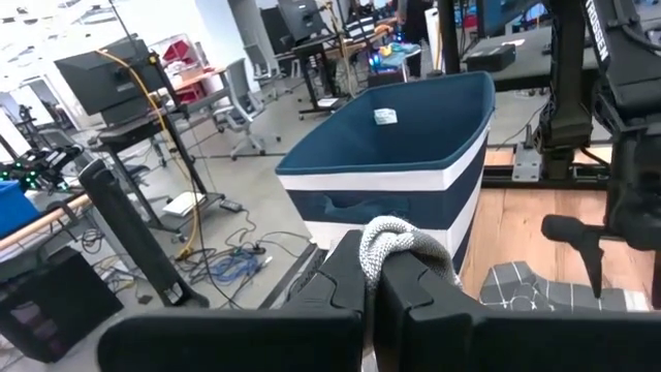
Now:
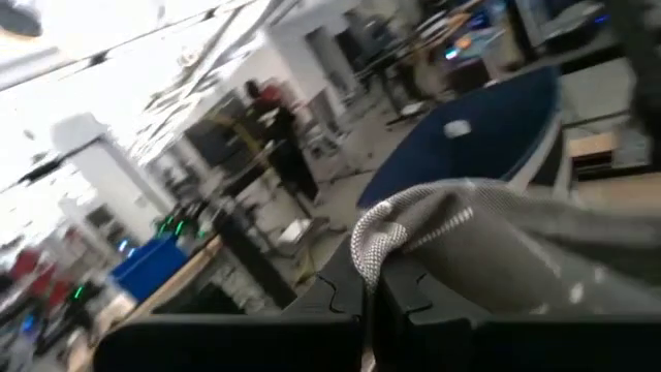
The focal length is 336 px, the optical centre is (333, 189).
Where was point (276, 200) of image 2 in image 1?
[167, 167]
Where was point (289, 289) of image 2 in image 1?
[170, 265]
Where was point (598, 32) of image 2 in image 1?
[510, 63]
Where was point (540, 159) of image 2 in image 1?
[475, 151]
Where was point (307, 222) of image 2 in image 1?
[199, 196]
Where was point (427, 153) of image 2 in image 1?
[353, 134]
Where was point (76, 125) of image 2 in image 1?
out of view
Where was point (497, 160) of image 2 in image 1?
[417, 155]
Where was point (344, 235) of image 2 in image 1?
[238, 215]
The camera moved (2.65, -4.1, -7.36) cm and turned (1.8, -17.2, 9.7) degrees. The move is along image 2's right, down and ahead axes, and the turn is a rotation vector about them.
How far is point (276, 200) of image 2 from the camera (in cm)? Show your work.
In image 1: (167, 167)
Lens distortion: small
Corrected for the turn = (167, 167) rotated by (-1.8, 17.2, -9.7) degrees = (279, 197)
Parallax in x = 279 - 276 = 3 px, too small to triangulate
Estimated depth ~ 416.3 cm
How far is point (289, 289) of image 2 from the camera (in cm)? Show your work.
In image 1: (170, 265)
Lens distortion: small
Corrected for the turn = (170, 265) rotated by (-1.8, 17.2, -9.7) degrees = (295, 286)
Parallax in x = 295 - 289 = 6 px, too small to triangulate
Estimated depth ~ 220.7 cm
